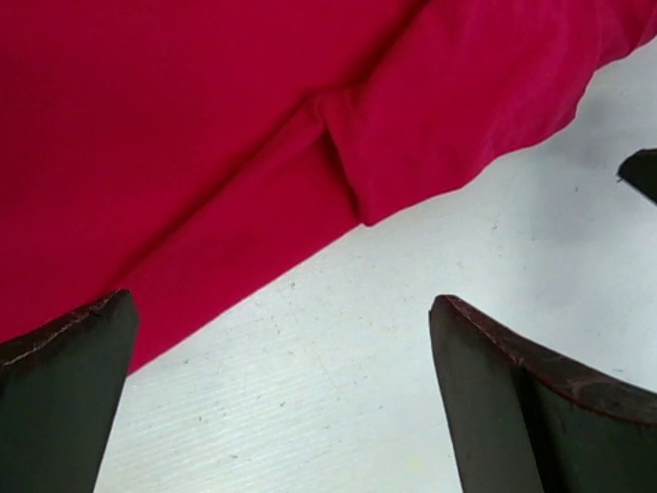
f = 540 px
(1) what's the gap in depth from the surface at <18, 102> to the surface at <142, 192>
In mm, please.
Solution: 32
(2) what's the gap in depth from the surface at <597, 375> to the surface at <336, 248>
In mm, please.
Solution: 194
(3) what's the gap in depth from the surface at <189, 424> to the surface at <342, 379>
In mm, please.
Solution: 45
(4) Depth to the surface at <446, 197>, please. In mm, please.
Solution: 317
(5) What is the direct line distance between the surface at <18, 102> and the surface at <597, 375> (mm)?
Solution: 201
(6) If you stretched a string from the surface at <446, 197> straight to the surface at <189, 424>, how long would it be (mm)?
Solution: 188
